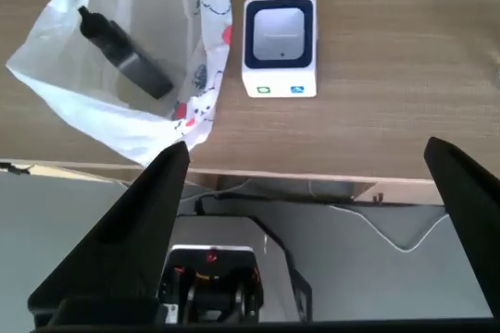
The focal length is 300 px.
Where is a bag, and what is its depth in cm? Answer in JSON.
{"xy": [97, 102], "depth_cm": 33.5}
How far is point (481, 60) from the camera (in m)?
0.403
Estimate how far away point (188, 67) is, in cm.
44.6
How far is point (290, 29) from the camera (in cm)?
37.6
